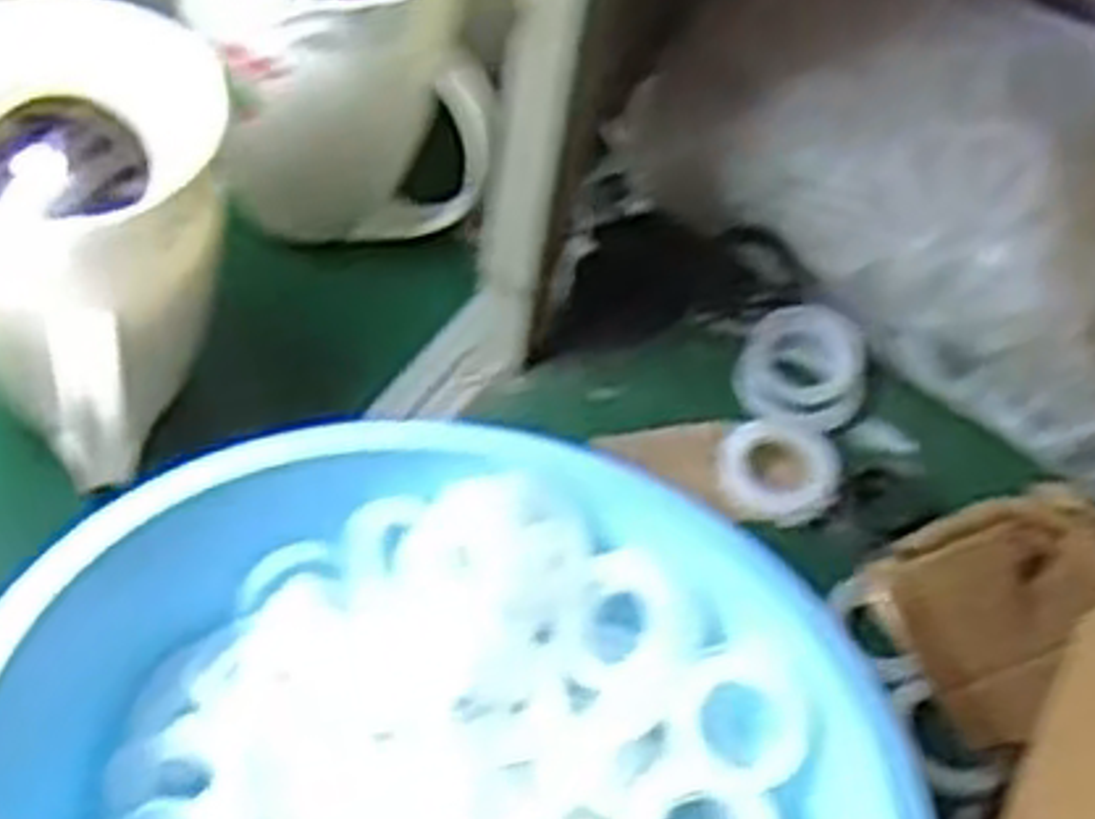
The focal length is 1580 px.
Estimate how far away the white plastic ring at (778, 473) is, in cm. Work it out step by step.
Edges: (716, 473), (842, 473)
True size ≈ 6.8 cm
Size in the image = 842 - 716 = 126 px
Distance = focal length * true size / size in the image = 1580 * 6.8 / 126 = 85.3 cm
